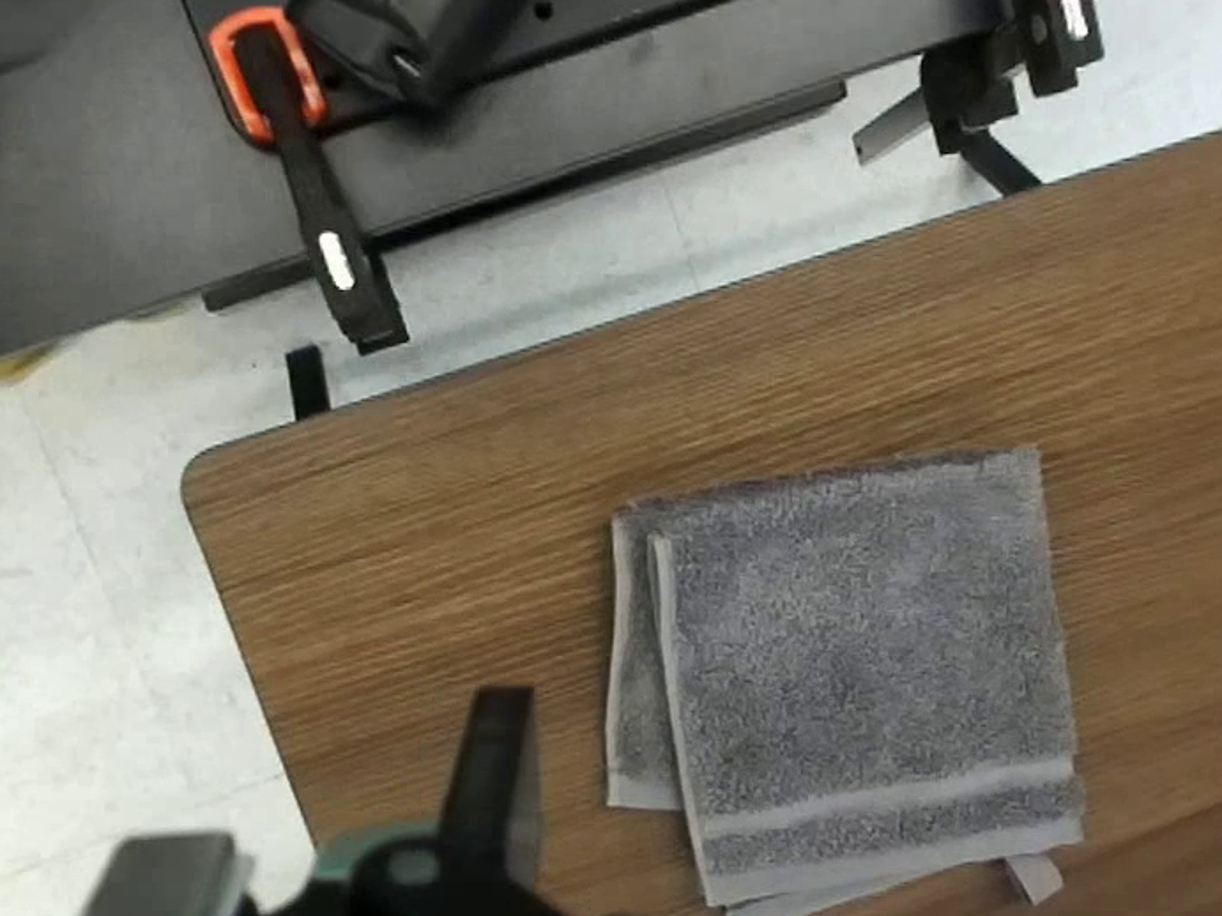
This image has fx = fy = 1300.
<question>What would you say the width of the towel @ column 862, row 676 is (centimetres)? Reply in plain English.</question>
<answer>Best guess: 20.5 cm.</answer>
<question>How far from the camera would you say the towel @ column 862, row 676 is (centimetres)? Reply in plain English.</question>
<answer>Its depth is about 56.4 cm.</answer>
